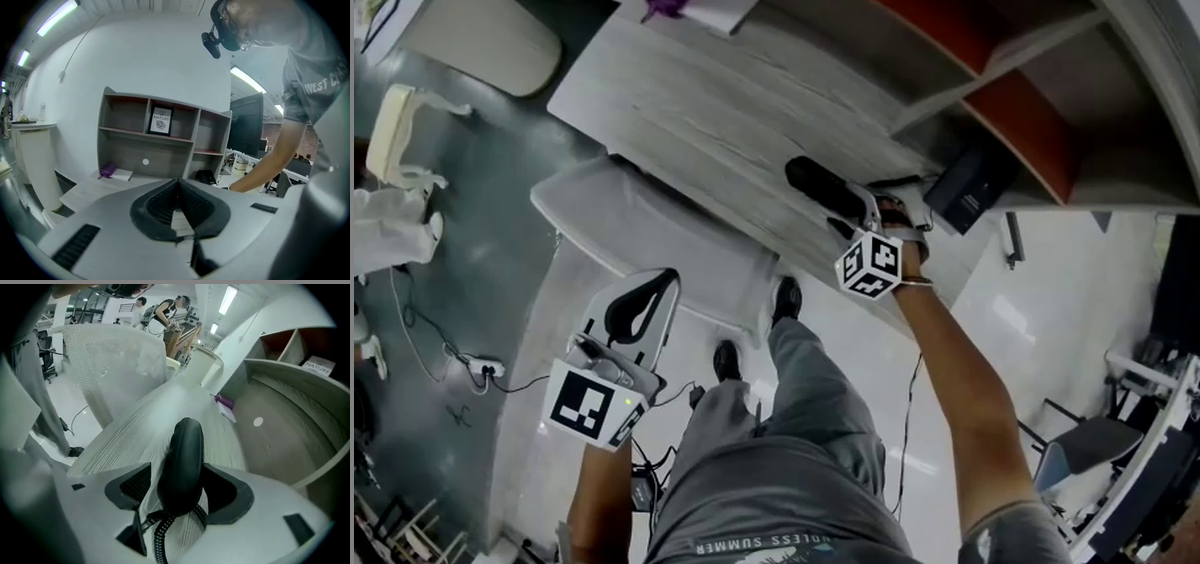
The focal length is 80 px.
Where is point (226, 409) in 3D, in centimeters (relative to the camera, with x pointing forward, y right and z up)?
(48.1, 33.0, 9.3)

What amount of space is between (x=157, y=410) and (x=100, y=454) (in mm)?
162

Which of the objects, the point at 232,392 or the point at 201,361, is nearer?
the point at 232,392

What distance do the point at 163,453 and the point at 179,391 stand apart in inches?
11.69

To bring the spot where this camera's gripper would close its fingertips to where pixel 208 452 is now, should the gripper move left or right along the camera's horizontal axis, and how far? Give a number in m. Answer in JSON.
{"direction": "right", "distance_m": 0.093}

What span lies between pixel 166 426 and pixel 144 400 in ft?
0.344

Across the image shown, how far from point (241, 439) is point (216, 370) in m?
1.554

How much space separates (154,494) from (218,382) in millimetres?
1299

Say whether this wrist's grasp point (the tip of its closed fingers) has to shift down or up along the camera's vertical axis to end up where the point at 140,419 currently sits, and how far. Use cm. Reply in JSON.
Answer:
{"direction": "up", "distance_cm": 6.2}

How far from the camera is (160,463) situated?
0.445 feet

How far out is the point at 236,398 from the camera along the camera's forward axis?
19.99 inches

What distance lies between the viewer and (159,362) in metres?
0.363

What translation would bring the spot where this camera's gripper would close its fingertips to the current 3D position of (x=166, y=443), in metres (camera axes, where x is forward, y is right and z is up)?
(0.060, -0.012, 0.013)

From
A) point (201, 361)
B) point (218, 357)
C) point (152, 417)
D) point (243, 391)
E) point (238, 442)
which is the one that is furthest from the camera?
point (201, 361)

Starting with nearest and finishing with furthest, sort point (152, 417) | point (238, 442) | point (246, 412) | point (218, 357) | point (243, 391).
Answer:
point (152, 417)
point (238, 442)
point (246, 412)
point (243, 391)
point (218, 357)

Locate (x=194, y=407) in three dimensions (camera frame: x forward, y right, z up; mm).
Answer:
(325, 79, 67)

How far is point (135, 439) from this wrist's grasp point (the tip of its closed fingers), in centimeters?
8.1

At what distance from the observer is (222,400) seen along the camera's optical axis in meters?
0.501

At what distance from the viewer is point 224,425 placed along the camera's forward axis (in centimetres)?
34.0

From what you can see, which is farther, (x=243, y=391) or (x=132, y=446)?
(x=243, y=391)

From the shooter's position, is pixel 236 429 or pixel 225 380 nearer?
pixel 236 429

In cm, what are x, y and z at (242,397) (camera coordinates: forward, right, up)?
(44.6, 44.4, 17.5)

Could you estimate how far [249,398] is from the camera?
378 millimetres

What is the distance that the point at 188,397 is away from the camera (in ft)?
1.179

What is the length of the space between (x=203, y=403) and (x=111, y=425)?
0.378m

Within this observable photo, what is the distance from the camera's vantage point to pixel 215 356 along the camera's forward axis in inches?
28.48

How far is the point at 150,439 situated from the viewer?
0.159 metres
